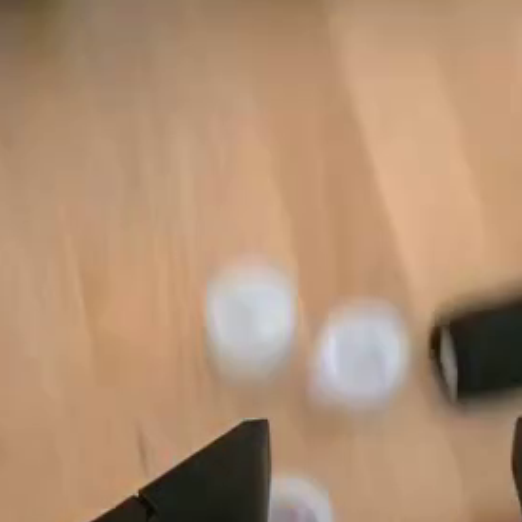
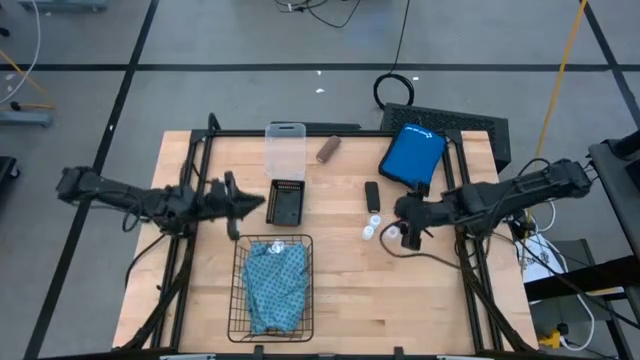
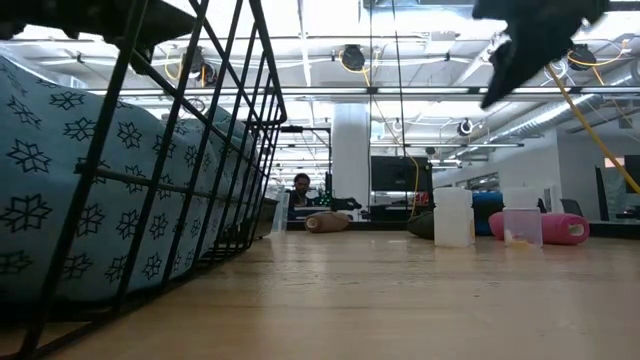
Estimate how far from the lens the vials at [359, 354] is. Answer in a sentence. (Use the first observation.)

The camera is 267 mm from the vials at [359, 354].

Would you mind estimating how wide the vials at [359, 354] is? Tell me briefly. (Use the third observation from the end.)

About 42 mm.

